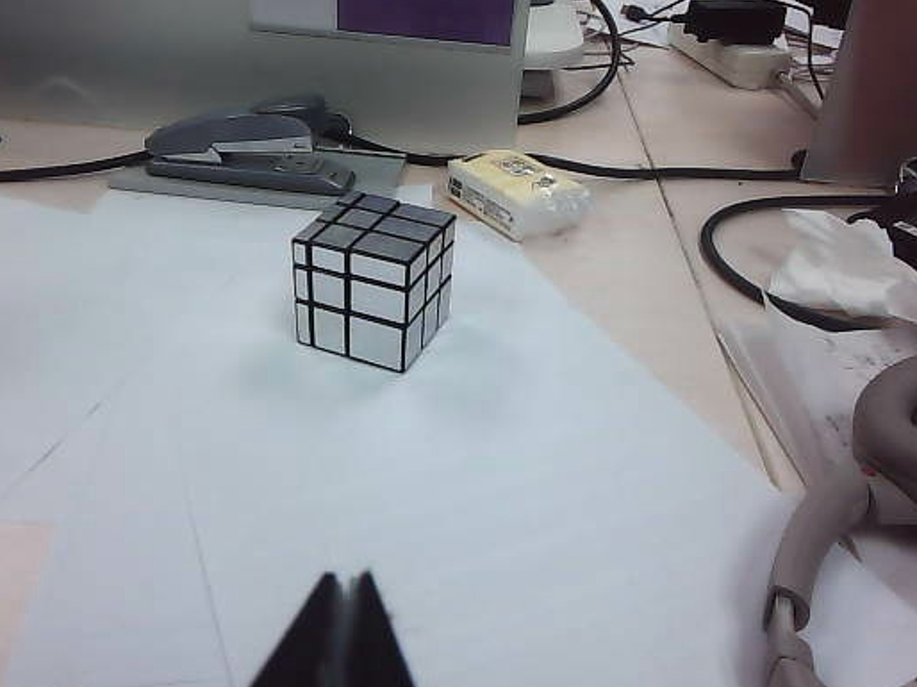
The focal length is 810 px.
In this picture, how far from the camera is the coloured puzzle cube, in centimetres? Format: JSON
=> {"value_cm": 35.0}
